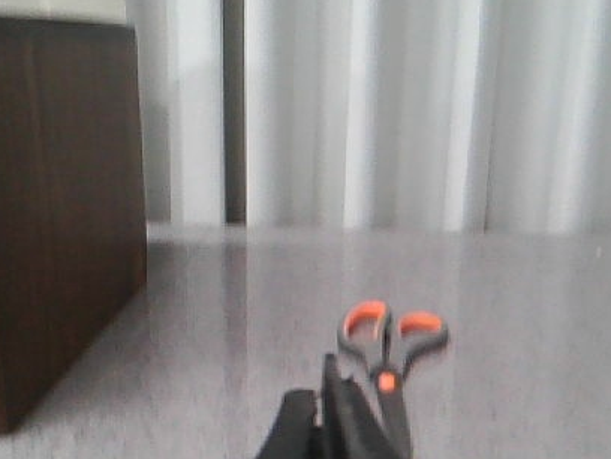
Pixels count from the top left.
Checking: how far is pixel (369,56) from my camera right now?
30.0 inches
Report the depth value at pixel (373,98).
30.6 inches
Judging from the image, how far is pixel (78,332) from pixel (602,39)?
23.4 inches
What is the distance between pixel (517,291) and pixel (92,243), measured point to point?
14.0 inches
